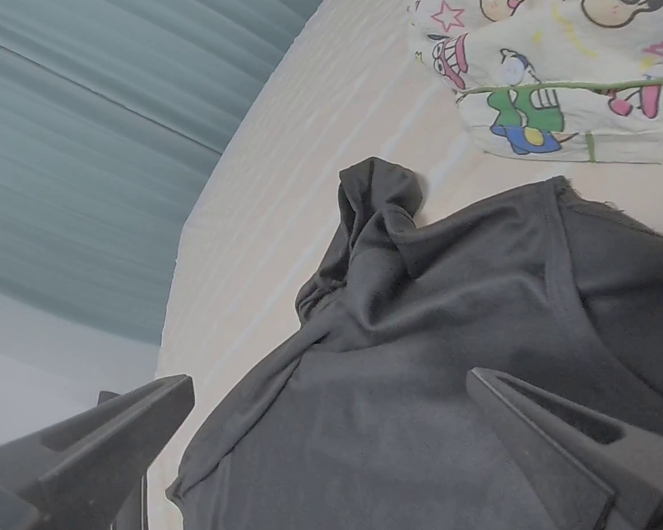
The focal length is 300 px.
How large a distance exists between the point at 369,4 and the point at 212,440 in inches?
30.12

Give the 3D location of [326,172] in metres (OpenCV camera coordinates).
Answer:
(-0.005, -0.111, 0.350)

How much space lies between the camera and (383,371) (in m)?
0.192

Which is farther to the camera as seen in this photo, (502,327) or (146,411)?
(502,327)

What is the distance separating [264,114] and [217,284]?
1.681 feet

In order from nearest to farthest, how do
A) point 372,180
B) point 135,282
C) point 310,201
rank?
point 372,180
point 310,201
point 135,282

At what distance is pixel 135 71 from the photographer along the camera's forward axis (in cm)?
103.5

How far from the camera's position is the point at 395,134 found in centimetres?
26.8

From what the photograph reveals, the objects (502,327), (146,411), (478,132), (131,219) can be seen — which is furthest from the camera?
(131,219)

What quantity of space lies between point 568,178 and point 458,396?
5.21 inches

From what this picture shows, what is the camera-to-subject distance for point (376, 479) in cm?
16.6

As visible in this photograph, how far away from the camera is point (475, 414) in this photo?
137mm

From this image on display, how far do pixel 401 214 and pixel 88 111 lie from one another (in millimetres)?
1640

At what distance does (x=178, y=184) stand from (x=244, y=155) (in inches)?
36.18

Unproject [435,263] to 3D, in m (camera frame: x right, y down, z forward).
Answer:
(0.064, 0.000, 0.180)

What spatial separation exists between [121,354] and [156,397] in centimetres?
250.7

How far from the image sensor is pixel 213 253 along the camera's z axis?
65.2cm

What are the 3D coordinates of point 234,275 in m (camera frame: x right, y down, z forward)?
(-0.160, 0.019, 0.486)

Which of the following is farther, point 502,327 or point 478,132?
point 478,132

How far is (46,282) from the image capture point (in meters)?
1.531

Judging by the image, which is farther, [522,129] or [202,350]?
[202,350]

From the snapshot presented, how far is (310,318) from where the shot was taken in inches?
10.12

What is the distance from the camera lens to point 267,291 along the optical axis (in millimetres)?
372
